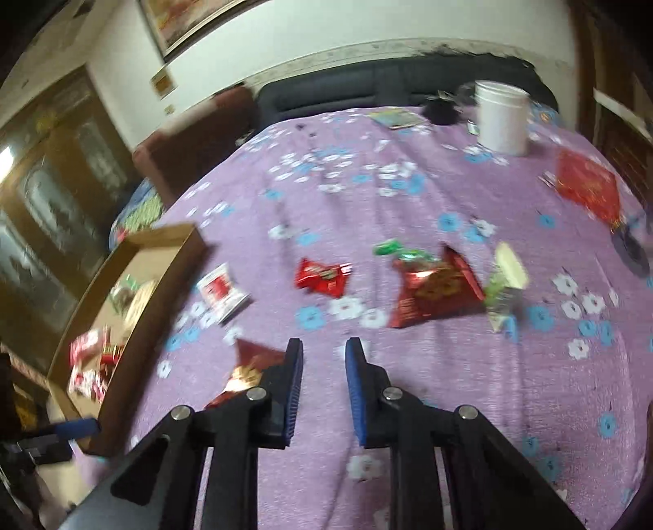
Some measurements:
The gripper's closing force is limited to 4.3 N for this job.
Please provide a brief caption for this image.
Robot gripper facing snack packets on a bed
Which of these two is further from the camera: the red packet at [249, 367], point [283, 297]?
My answer is point [283, 297].
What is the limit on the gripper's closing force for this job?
4.3 N
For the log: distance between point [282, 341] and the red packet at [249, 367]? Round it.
4 cm or so.
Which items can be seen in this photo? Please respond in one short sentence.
The photo shows a bed with a floral sheet, several wrapped packets, an open box, a white container, a framed picture, a door and two black gripper jaws.
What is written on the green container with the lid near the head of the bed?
The container is white, not green.
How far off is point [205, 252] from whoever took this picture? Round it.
Maybe 30 cm.
